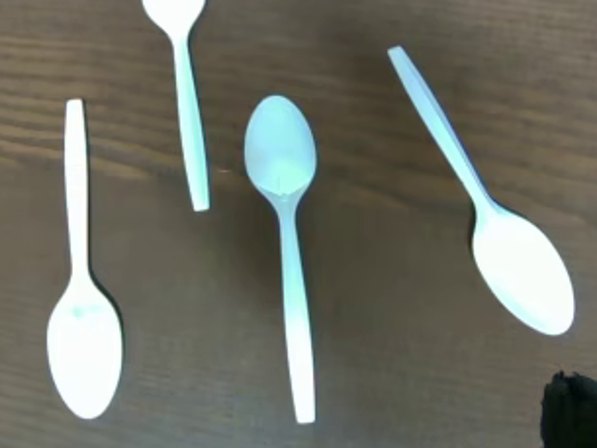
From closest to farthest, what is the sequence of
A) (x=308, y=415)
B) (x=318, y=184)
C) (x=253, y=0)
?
(x=308, y=415), (x=318, y=184), (x=253, y=0)

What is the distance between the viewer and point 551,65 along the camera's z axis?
0.35 meters

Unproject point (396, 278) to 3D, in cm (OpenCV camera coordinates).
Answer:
(4.7, 2.6, 32.1)

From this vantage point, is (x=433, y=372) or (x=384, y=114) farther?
(x=384, y=114)

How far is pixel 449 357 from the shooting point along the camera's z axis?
1.021 ft

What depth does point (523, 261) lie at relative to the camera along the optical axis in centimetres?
31.3

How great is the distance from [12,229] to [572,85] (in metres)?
0.31

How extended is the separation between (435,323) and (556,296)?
5.6 cm

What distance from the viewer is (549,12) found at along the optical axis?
0.36 m

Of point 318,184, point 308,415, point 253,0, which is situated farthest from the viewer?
point 253,0

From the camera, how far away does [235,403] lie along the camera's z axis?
0.30 meters

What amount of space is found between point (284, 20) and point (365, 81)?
6.0cm

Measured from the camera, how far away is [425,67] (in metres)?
0.35

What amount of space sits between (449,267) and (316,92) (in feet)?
0.38

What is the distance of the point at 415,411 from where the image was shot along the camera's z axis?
305 millimetres

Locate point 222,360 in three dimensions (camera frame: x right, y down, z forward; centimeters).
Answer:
(-3.8, 6.6, 31.0)

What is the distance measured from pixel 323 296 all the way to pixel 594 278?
5.10 inches

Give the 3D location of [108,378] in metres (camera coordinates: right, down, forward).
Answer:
(-0.093, 0.075, 0.307)

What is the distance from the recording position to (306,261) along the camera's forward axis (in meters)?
0.32

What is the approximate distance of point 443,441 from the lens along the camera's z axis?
0.30 meters

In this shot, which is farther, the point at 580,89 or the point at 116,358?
the point at 580,89

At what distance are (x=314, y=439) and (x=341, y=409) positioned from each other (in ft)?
0.06

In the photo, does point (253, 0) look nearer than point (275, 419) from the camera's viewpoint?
No
